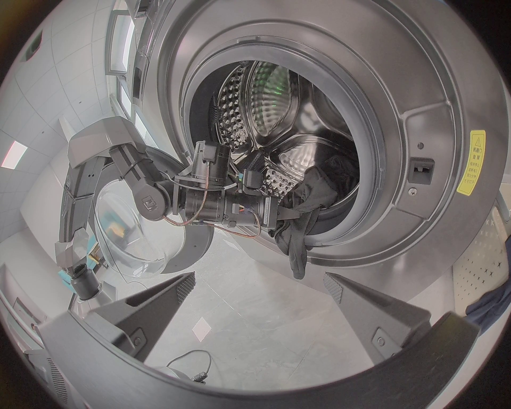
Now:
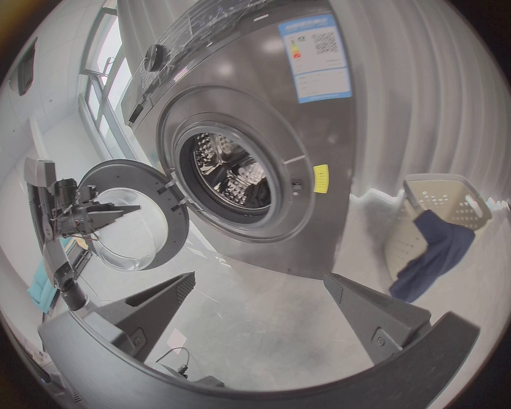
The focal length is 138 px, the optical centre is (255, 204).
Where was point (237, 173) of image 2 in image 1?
[277, 161]
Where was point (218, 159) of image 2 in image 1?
[253, 142]
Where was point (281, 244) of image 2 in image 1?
[344, 270]
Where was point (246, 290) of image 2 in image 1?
[280, 310]
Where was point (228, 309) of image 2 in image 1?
[255, 329]
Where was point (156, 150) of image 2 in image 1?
[165, 129]
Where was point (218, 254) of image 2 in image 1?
[251, 260]
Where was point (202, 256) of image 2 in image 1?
[232, 259]
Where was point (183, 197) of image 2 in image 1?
hidden
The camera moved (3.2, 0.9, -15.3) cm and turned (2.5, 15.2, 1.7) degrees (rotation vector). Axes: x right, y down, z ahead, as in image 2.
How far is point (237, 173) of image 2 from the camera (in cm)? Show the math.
In image 1: (277, 161)
Lens distortion: small
With the camera's turn undone = (277, 161) rotated by (-2.5, -15.2, -1.7) degrees = (239, 168)
Shift in y = 168 - 173 = -5 px, too small to triangulate
Depth ≈ 70.6 cm
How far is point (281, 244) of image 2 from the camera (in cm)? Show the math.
In image 1: (344, 270)
Lens distortion: too large to triangulate
Depth ≈ 40.7 cm
